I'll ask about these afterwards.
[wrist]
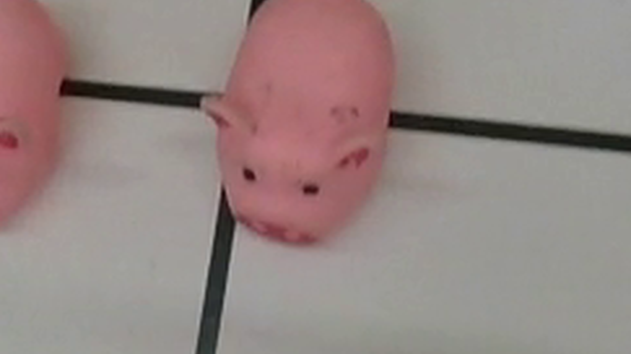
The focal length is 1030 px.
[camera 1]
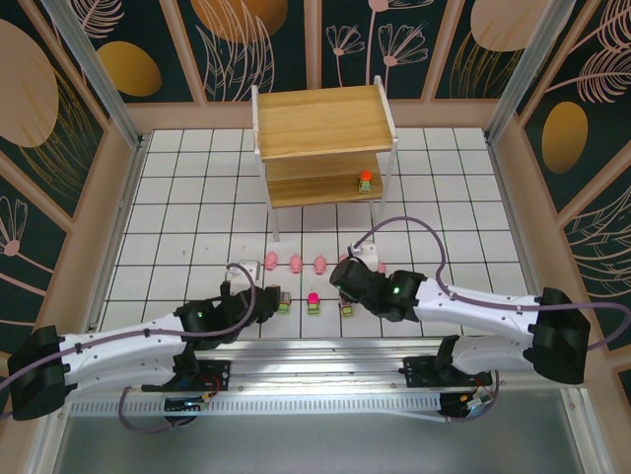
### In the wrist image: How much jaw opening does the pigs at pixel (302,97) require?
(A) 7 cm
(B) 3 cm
(B)

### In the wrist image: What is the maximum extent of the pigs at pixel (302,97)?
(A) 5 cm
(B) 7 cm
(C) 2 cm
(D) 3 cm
(A)

